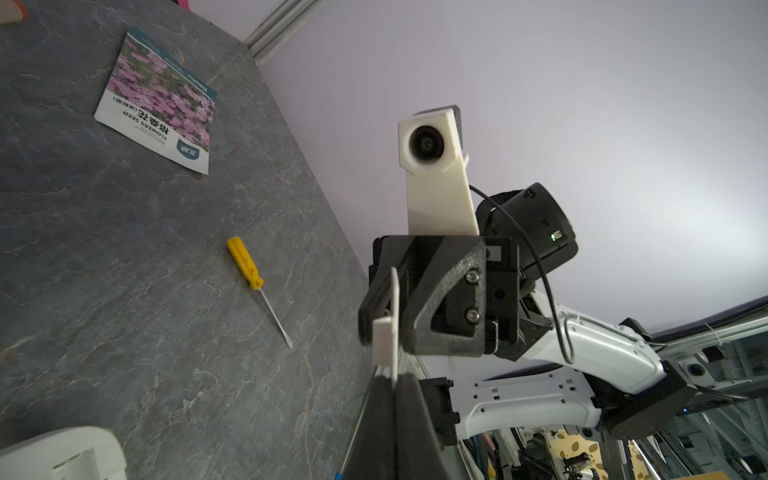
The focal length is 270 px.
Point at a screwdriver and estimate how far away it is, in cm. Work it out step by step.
Position in the image: (236, 245)
Endpoints: (231, 238), (292, 350)
Span in the image = √((292 − 231)² + (350 − 238)²) = 128 px
Physical span ≈ 16.1 cm
Depth = focal length × physical span / span in the image = 270 × 16.1 / 128 = 34.0 cm
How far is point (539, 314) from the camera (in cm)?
25.5
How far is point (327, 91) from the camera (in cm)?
63.6
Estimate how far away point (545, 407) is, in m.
0.35
